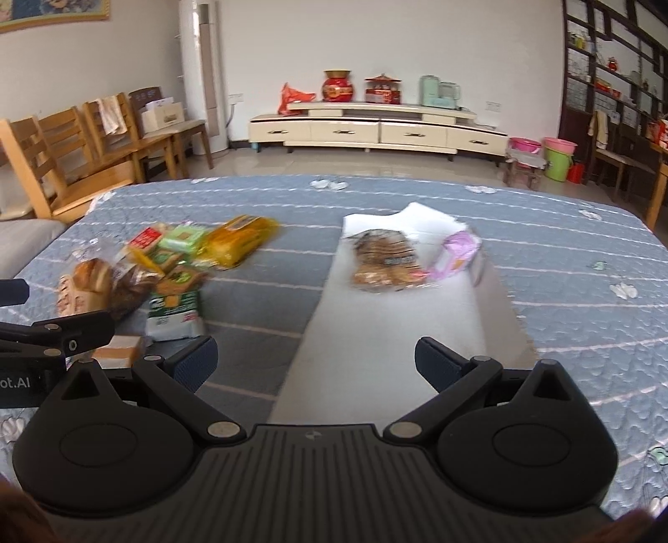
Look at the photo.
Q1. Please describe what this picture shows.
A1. A black gripper is positioned before a blue-grey quilted surface bearing a pile of packaged goods on the left and two packages on a white sheet-like object, with wooden chairs and a low cabinet in the background.

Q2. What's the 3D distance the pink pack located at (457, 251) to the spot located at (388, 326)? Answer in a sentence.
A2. The 3D distance between the pink pack located at (457, 251) and the spot located at (388, 326) comes to 108 mm.

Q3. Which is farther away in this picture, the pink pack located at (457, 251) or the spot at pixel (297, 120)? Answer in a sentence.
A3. Of the two, the pink pack located at (457, 251) and the spot at pixel (297, 120), the farther is the spot at pixel (297, 120).

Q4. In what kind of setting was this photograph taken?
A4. An indoor living room

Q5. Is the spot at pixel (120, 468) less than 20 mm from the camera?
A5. no

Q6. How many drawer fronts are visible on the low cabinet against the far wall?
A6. Four

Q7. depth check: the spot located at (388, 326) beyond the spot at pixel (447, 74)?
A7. no

